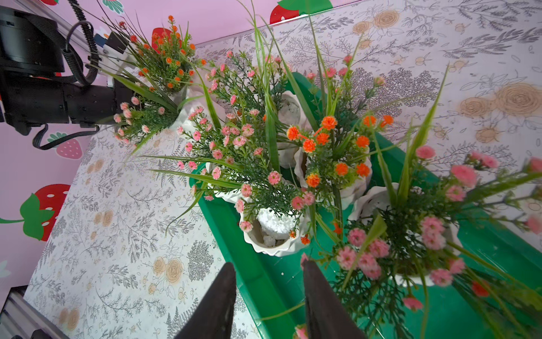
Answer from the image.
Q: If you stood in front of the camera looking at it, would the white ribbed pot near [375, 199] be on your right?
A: No
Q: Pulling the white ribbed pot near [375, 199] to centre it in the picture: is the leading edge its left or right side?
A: Left
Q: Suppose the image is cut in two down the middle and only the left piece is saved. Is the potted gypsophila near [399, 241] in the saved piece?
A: No
